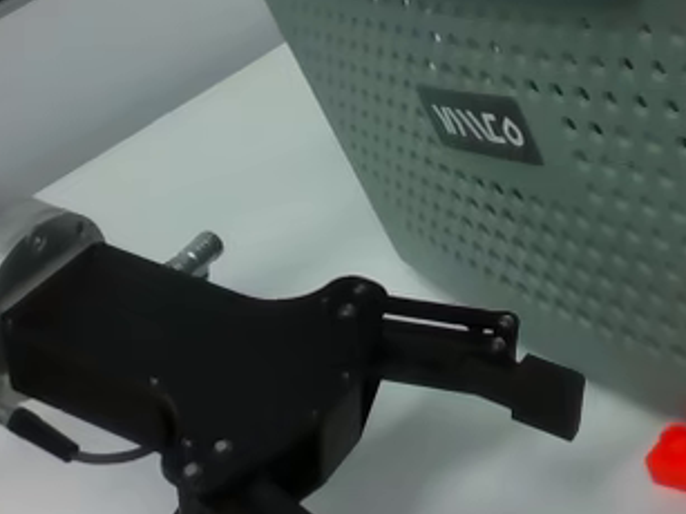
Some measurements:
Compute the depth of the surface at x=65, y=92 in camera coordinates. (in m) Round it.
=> roughly 0.88 m
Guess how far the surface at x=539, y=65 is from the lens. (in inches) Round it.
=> roughly 13 in
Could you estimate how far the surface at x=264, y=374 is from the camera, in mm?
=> roughly 348 mm
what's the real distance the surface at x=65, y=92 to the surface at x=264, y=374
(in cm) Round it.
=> roughly 57 cm
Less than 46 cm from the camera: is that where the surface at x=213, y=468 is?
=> yep
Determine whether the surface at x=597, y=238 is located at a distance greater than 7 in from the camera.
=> yep
